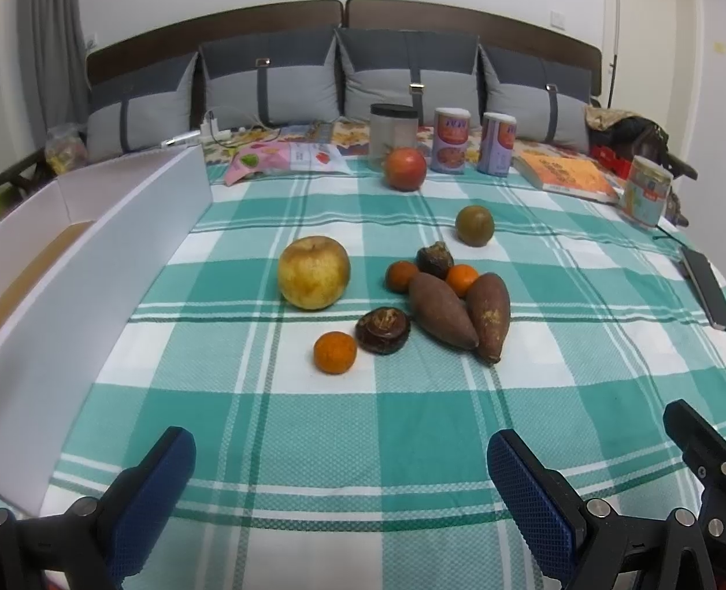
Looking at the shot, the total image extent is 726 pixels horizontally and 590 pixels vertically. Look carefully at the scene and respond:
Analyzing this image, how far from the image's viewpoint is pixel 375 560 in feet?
0.506

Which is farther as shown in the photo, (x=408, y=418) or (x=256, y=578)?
(x=408, y=418)

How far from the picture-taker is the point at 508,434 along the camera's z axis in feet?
0.323

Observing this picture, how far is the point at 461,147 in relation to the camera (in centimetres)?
58.1

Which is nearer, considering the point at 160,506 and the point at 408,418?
the point at 160,506

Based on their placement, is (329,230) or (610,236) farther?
(610,236)

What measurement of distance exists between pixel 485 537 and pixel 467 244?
32.4 cm

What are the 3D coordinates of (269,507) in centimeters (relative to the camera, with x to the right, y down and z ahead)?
(-5.4, 12.3, 17.6)

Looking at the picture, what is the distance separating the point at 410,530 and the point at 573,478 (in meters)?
0.119

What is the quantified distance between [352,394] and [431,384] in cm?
5.9

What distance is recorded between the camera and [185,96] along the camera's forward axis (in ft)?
3.982

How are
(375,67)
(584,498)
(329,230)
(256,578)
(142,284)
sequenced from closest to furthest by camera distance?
(256,578) → (584,498) → (142,284) → (329,230) → (375,67)

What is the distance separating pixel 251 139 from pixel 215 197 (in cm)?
72.2

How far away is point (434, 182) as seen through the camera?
1.892ft

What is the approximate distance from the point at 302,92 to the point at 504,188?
3.228 ft

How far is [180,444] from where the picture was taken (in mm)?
91

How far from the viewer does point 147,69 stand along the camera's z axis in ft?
3.701

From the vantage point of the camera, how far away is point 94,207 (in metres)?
0.475

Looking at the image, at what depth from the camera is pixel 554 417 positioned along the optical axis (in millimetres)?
227

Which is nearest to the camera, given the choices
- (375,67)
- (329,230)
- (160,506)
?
(160,506)

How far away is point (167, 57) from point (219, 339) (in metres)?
1.627

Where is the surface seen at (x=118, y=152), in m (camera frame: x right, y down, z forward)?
(-1.023, -0.641, 1.176)

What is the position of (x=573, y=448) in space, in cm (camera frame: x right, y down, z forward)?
(15.3, 10.4, 20.6)
